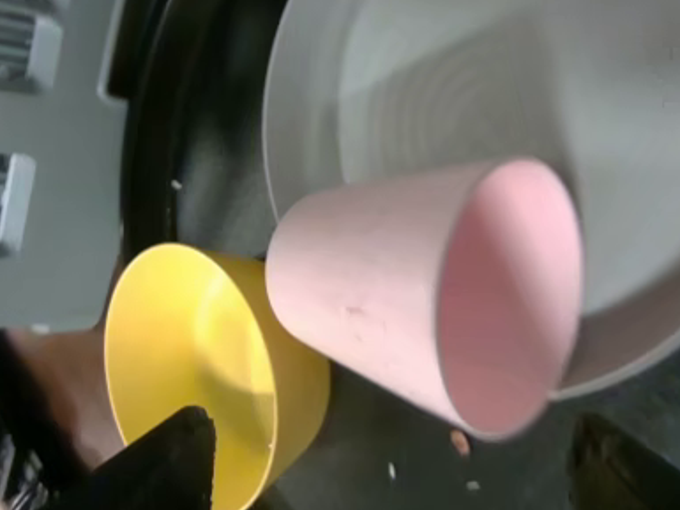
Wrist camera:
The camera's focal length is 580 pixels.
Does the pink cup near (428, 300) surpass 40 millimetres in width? Yep.
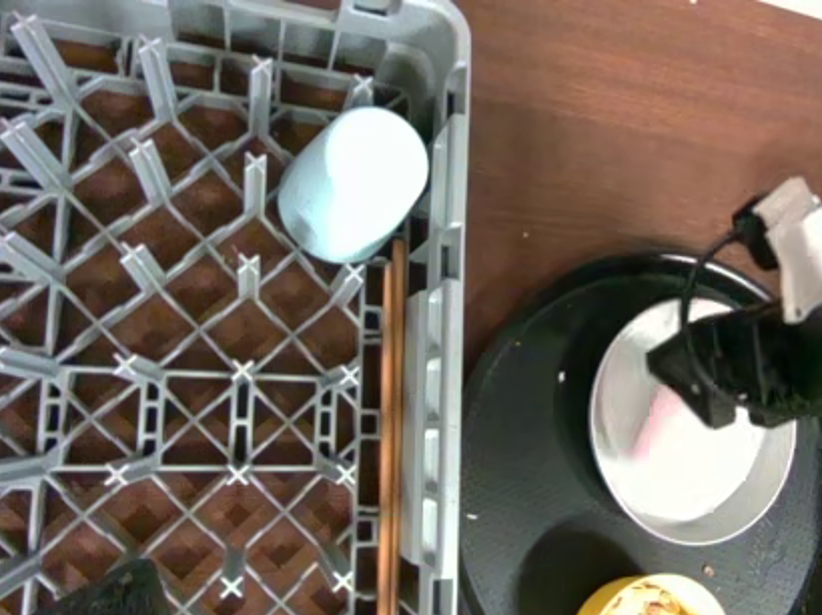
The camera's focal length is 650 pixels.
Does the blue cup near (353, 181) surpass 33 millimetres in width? Yep.
